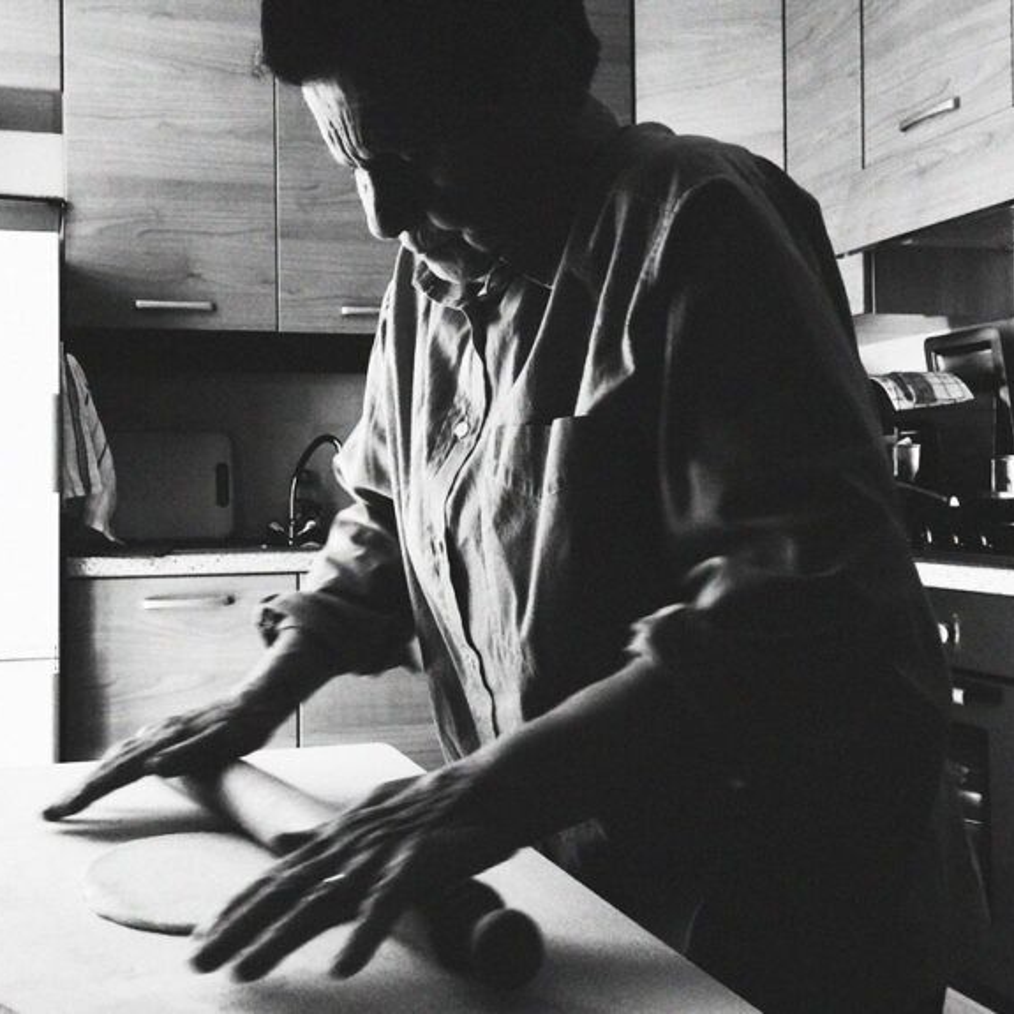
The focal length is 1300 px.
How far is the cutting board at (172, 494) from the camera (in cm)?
320.1
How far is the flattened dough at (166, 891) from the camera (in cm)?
76.2
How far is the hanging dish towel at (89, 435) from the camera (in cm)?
274.4
